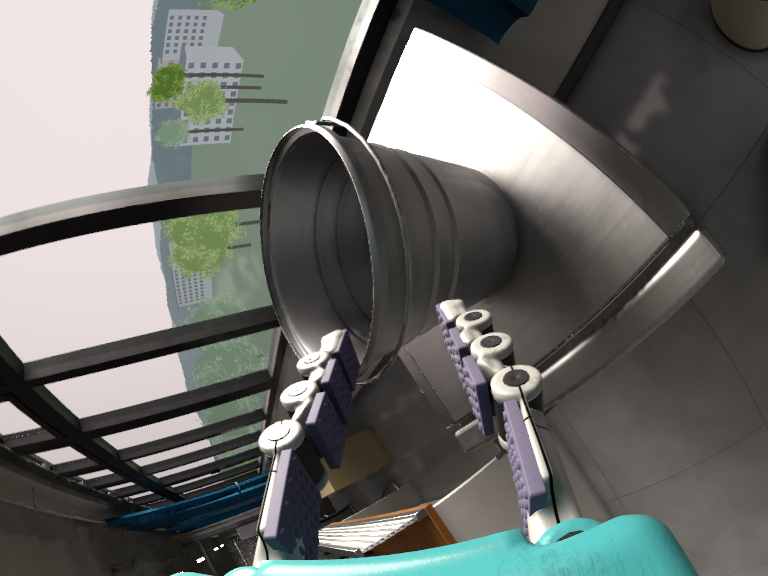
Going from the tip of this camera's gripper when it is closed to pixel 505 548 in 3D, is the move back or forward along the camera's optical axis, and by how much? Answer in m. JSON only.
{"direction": "back", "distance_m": 0.112}

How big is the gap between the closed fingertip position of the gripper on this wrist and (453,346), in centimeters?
2.9

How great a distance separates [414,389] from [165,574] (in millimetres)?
5766

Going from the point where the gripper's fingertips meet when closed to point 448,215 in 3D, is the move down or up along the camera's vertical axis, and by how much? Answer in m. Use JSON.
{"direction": "up", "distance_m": 0.100}

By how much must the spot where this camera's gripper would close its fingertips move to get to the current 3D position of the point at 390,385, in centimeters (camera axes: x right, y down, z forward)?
(4.0, 66.1, 216.2)

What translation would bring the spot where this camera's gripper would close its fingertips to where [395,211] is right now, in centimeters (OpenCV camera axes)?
(0.3, -9.1, 11.6)

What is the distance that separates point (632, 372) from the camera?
0.984m

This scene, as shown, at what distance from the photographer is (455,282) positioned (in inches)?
13.06

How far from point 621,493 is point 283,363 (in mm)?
1709

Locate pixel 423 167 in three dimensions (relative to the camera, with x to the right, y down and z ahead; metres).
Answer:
(0.041, -0.124, 0.329)

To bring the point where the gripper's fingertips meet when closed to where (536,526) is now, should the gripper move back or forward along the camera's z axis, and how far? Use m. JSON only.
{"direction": "back", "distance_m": 0.097}

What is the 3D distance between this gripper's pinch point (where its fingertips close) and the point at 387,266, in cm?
10.8

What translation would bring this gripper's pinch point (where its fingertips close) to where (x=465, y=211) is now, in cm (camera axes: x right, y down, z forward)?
(7.8, -10.9, 18.8)

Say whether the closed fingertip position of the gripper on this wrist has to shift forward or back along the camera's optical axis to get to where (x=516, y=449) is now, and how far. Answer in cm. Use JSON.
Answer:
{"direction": "back", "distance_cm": 8.2}

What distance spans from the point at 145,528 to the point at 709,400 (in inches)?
200.12

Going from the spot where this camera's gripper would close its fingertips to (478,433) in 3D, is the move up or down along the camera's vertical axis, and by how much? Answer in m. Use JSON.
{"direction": "down", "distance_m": 0.229}

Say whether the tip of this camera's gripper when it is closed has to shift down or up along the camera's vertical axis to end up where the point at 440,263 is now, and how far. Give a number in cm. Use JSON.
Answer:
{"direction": "up", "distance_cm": 5.2}

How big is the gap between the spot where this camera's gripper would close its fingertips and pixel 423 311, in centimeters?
17.0

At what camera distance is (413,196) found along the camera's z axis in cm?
28.6

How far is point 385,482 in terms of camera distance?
8.877 feet
